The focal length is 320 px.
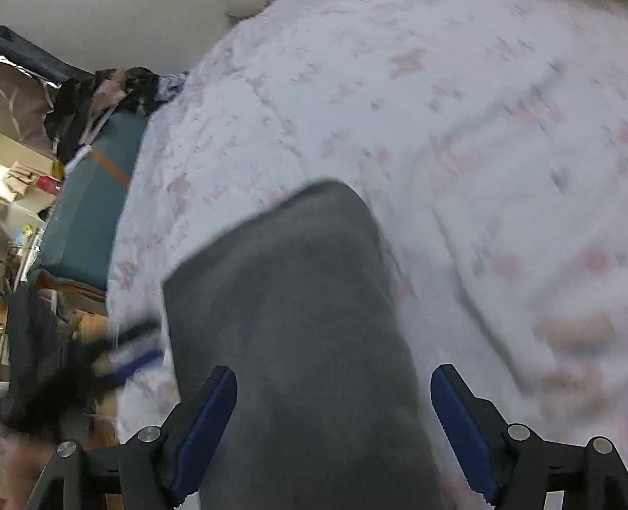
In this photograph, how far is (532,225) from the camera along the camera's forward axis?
0.529 feet

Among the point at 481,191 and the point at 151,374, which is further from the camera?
the point at 151,374

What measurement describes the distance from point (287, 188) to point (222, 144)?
0.24 m

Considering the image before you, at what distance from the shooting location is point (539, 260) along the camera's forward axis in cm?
15.1

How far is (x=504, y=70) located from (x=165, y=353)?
498mm

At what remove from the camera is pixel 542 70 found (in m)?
0.19

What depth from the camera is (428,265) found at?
203mm

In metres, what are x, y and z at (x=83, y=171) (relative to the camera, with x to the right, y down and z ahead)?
(-0.627, -0.245, 0.672)

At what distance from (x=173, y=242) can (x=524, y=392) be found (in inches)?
19.69

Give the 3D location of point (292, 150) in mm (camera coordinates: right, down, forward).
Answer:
(-27, -127, 369)

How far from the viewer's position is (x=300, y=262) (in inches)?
8.15

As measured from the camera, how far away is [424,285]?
0.654 feet

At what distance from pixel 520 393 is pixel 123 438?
52.0cm

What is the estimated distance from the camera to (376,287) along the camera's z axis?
19.1 cm

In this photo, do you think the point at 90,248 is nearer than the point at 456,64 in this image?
No

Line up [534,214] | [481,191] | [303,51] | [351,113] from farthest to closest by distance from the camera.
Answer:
[303,51]
[351,113]
[481,191]
[534,214]

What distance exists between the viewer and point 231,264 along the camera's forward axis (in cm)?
24.2
